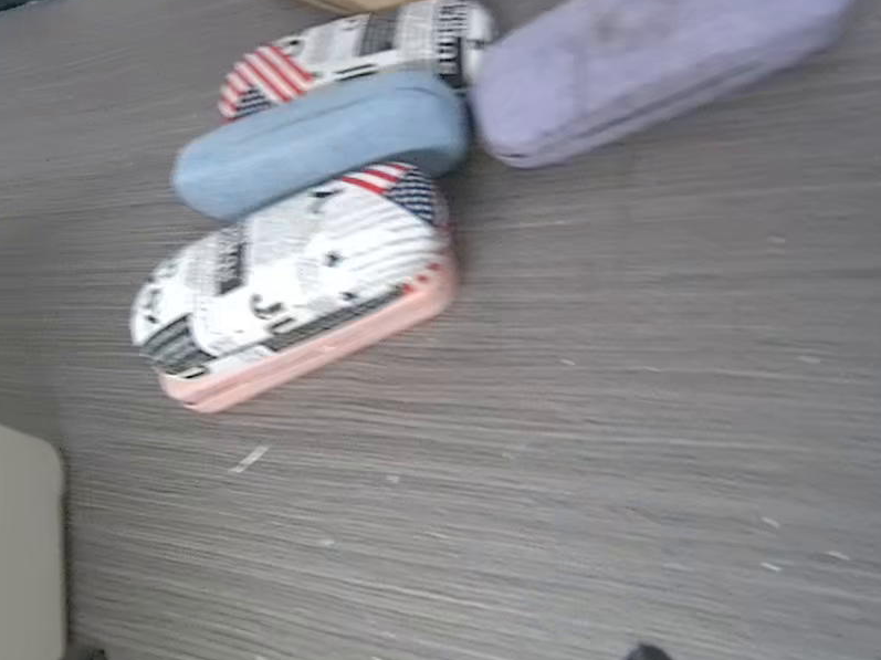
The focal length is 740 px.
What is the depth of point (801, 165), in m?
0.307
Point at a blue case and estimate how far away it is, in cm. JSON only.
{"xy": [387, 118], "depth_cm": 35.1}
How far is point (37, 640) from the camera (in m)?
0.377
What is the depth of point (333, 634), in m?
0.330
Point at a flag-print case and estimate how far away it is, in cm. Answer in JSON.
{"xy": [336, 265], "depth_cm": 31.6}
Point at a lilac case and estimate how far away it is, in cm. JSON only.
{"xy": [682, 31], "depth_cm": 31.1}
